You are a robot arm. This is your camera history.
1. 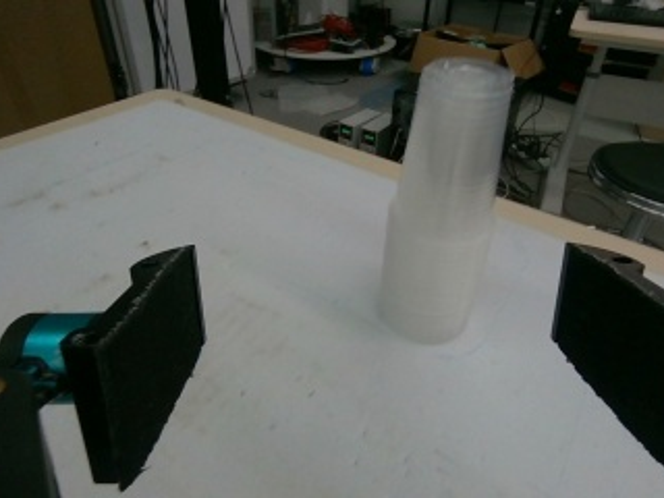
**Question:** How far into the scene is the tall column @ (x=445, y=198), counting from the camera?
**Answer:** I'd say 264 millimeters.

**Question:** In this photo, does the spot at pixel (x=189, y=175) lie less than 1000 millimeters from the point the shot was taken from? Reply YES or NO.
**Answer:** YES

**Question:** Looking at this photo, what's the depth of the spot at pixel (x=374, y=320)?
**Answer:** I'd estimate 343 millimeters.

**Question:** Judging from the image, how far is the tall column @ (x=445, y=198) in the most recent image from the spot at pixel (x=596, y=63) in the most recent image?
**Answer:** I get 1514 millimeters.

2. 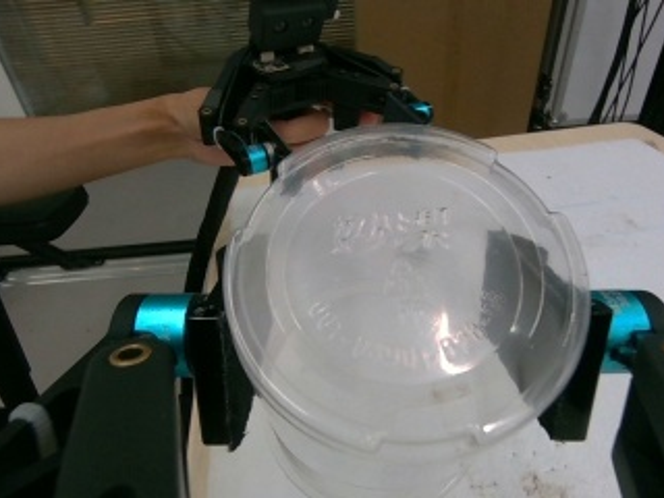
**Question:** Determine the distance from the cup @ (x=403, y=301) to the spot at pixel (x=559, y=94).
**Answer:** Estimated: 2164 millimeters.

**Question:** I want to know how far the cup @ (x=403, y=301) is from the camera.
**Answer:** 81 millimeters, roughly.

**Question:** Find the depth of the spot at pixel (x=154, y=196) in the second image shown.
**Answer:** It's about 1880 millimeters away.

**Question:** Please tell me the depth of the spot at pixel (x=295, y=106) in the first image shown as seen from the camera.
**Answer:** Looks like 2511 millimeters.

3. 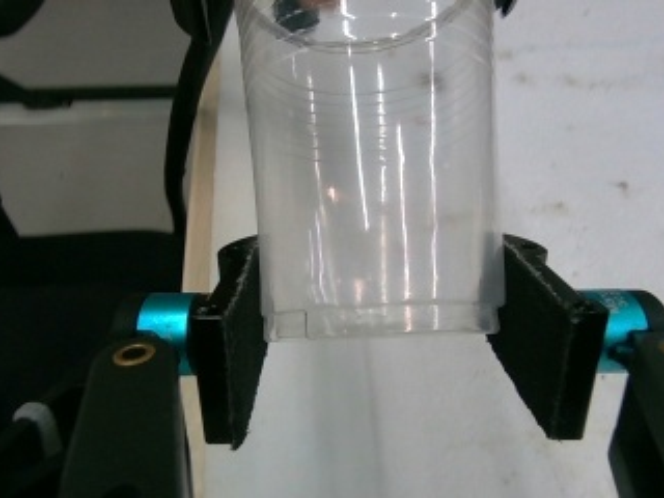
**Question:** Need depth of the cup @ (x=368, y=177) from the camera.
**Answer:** Around 86 millimeters.

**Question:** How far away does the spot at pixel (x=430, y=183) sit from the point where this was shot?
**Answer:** It's roughly 86 millimeters from the lens.

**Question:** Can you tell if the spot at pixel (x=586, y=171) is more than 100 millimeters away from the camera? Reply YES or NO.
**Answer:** YES

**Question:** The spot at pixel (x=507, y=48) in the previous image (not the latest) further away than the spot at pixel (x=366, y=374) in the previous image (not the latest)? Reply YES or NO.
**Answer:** YES

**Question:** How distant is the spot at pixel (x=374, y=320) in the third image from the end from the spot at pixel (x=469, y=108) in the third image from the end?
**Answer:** My estimate is 172 millimeters.

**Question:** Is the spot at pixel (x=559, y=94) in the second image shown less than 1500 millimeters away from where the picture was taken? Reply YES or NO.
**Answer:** NO

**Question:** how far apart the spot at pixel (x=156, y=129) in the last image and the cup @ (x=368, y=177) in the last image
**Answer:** approx 1414 millimeters

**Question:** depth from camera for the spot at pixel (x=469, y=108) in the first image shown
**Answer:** I'd estimate 234 millimeters.

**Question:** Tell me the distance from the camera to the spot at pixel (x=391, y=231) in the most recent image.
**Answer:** The camera is 86 millimeters from the spot at pixel (x=391, y=231) in the most recent image.

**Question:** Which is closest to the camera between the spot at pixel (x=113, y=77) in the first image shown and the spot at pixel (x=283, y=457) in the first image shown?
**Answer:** I'd say the spot at pixel (x=283, y=457) in the first image shown.

